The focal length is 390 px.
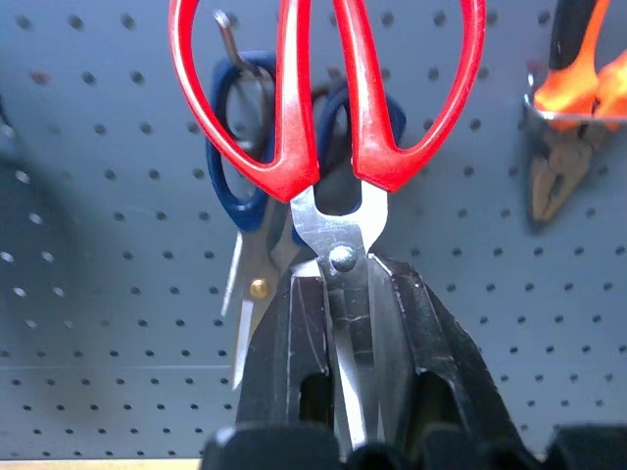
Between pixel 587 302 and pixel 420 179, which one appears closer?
pixel 420 179

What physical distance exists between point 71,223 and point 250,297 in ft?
0.37

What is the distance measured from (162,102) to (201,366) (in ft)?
0.56

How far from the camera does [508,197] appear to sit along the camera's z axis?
20.6cm

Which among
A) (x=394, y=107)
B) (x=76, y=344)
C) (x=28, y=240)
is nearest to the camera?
(x=394, y=107)

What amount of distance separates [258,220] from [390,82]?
0.09m

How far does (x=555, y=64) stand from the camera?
0.15m

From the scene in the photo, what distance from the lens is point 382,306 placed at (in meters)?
0.09

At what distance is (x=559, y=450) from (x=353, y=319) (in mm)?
53

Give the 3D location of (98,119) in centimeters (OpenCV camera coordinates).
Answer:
(-10.8, -5.9, 19.3)

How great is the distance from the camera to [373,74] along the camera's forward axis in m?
0.10

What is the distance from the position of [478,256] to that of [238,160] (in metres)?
0.17

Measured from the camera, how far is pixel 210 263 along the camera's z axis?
0.23 meters

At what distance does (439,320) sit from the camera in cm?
7.5

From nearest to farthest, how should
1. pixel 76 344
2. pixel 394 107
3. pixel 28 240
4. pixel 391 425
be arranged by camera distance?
pixel 391 425 → pixel 394 107 → pixel 28 240 → pixel 76 344

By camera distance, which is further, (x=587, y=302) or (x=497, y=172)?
(x=587, y=302)

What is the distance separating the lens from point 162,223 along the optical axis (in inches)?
8.51

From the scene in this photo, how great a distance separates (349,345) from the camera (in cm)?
9.7

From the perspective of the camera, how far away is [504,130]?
0.629 ft

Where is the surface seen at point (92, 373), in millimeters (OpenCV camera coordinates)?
(-153, 95, 266)

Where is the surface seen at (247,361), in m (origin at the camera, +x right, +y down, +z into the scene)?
(-0.012, 0.023, 0.070)

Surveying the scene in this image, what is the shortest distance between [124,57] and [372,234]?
0.16 meters

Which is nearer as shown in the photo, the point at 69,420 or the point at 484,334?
the point at 484,334
